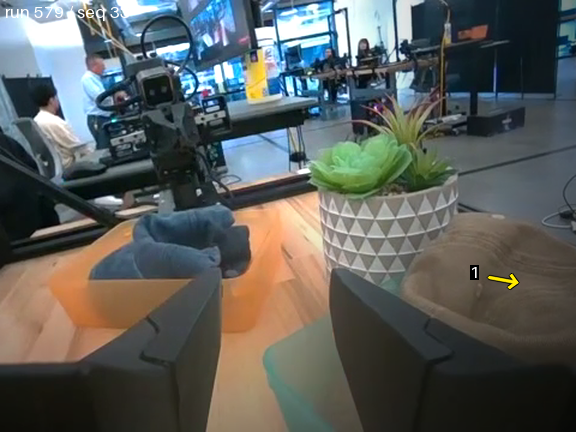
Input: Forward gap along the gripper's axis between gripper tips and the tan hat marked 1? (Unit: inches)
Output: 4.8 in
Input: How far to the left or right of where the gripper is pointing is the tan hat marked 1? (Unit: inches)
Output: right by 6.4 in
